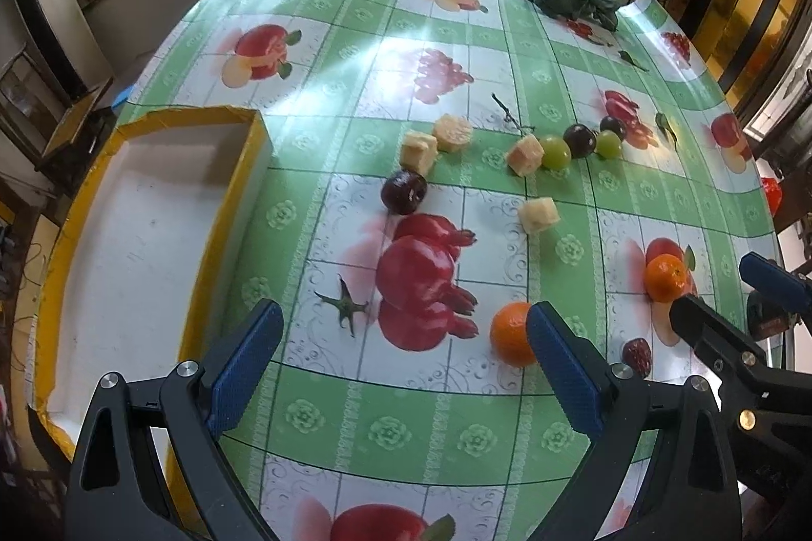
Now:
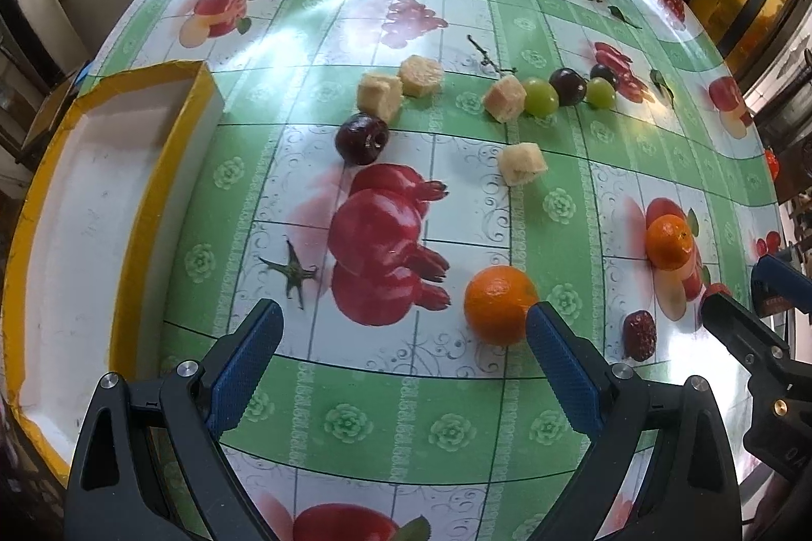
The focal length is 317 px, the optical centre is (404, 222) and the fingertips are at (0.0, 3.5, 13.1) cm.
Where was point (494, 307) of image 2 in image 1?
[515, 336]
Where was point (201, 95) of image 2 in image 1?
[256, 142]
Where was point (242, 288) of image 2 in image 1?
[297, 318]
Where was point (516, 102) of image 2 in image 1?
[534, 160]
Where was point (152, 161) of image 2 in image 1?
[207, 198]
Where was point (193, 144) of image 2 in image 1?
[249, 186]
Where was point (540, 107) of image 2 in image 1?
[555, 163]
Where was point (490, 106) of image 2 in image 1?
[512, 162]
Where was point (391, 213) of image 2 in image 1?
[429, 257]
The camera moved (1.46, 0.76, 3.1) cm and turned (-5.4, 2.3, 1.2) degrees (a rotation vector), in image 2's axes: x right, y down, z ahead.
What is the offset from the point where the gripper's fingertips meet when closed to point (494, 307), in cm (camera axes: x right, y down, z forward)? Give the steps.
Match in image 1: (515, 336)
Lens distortion: small
Without the rotation = (515, 336) rotated by (5.4, -2.3, -1.2) degrees = (500, 300)
Shift in y = 300 - 307 = -7 px, too small to triangulate
Estimated depth ≈ 12.3 cm
Right of the camera ≈ 3.7 cm
Down from the camera ≈ 3.5 cm
Offset = (right, down, depth) - fingertips = (3.7, 3.5, 12.3) - (0.0, 3.5, 13.1) = (3.7, 0.0, -0.8) cm
If I closed now, would that point be between the fingertips? maybe
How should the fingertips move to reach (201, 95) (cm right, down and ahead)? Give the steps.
Match in image 1: (256, 142)
Lens distortion: too large to triangulate
Estimated depth ≈ 15.3 cm
Right of the camera ≈ -12.4 cm
Down from the camera ≈ -7.7 cm
Offset = (right, down, depth) - fingertips = (-12.4, -7.7, 15.3) - (0.0, 3.5, 13.1) = (-12.4, -11.2, 2.2) cm
If I closed now, would that point be between the fingertips? no
